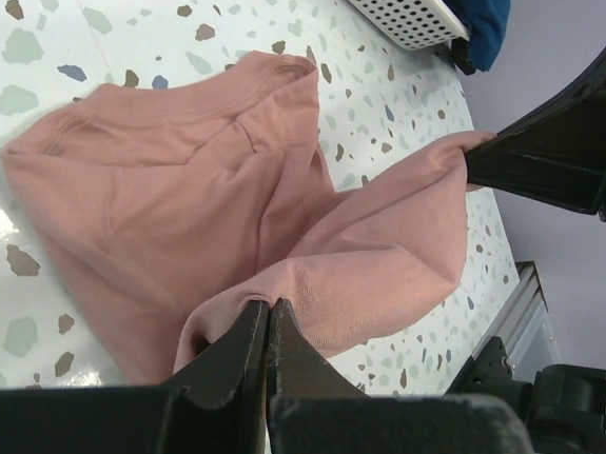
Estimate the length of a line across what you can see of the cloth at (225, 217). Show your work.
Actual size ≈ 24.1 cm
Edge pixels: (50, 256), (464, 165)
Size in pixels = √((464 − 50)² + (256 − 165)²) = 424 px
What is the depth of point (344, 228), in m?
0.206
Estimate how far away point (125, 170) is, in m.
0.262
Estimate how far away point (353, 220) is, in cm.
21.2
